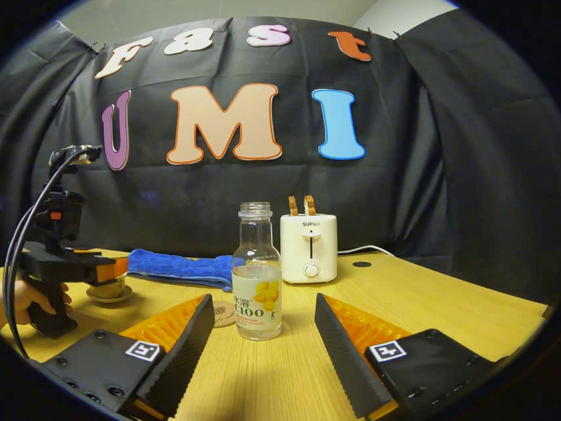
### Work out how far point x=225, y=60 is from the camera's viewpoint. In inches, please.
25.7 inches

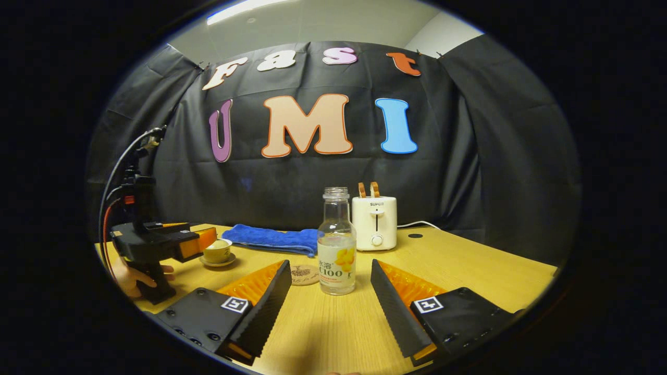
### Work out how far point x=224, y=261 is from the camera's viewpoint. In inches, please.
12.7 inches

